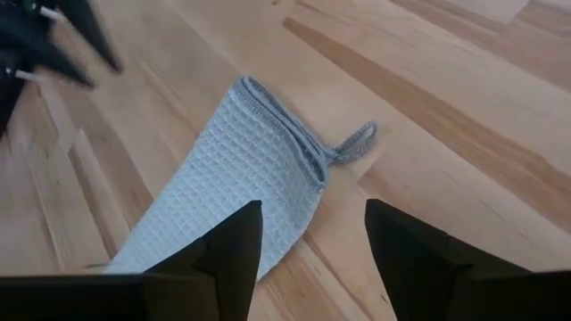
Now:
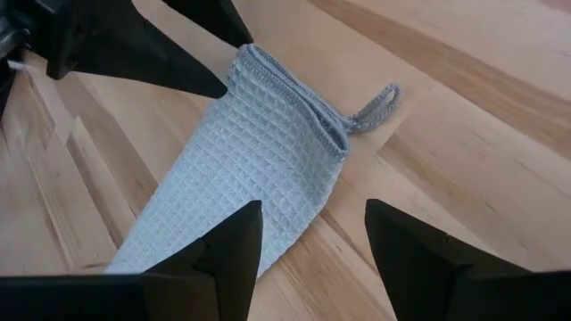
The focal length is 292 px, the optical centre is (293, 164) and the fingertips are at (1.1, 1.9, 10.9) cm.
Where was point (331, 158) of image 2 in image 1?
[310, 188]
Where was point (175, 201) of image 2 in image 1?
[168, 216]
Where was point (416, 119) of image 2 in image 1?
[391, 155]
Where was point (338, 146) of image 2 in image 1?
[318, 178]
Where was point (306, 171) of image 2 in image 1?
[290, 197]
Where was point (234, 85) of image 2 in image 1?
[227, 112]
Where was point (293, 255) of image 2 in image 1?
[276, 275]
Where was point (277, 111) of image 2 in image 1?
[265, 140]
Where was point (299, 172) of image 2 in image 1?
[284, 197]
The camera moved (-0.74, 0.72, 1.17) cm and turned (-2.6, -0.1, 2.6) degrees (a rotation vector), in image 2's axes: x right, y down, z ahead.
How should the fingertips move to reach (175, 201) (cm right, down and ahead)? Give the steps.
Match in image 1: (168, 216)
Lens distortion: small
With the camera's turn undone = (168, 216) rotated by (2.6, 0.1, -2.6) degrees = (172, 208)
Shift in y = 208 - 201 = 7 px, too small to triangulate
Depth by eye ≈ 20.6 cm
Right of the camera = (x - centre x) * depth / focal length = (175 - 293) * 20.6 / 292 = -8.3 cm
Down from the camera = (y - centre y) * depth / focal length = (201 - 164) * 20.6 / 292 = 2.6 cm
From the fingertips = (right, down, depth) - fingertips = (-8.3, 2.6, 20.6) - (1.1, 1.9, 10.9) = (-9.4, 0.7, 9.7) cm
Between the fingers? no
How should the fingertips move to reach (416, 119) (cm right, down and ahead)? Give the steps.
Match in image 1: (391, 155)
Lens distortion: small
With the camera's turn undone = (391, 155) rotated by (2.6, 0.1, -2.6) degrees = (391, 137)
Shift in x = 391 - 416 = -25 px
Pixels from centre = 391 - 293 = 98 px
Depth = (focal length * move right - pixels from centre * move ahead) / shift = (292 * (-0.74) - 98 * 1.17) / (-25) = (-216.08 - 114.66) / (-25) = -330.74 / (-25) = 13.2 cm
Right of the camera = (x - centre x) * depth / focal length = (416 - 293) * 13.2 / 292 = 5.6 cm
Down from the camera = (y - centre y) * depth / focal length = (119 - 164) * 13.2 / 292 = -2.0 cm
From the fingertips = (right, down, depth) - fingertips = (5.6, -2.0, 13.2) - (1.1, 1.9, 10.9) = (4.5, -3.9, 2.3) cm
Between the fingers? no
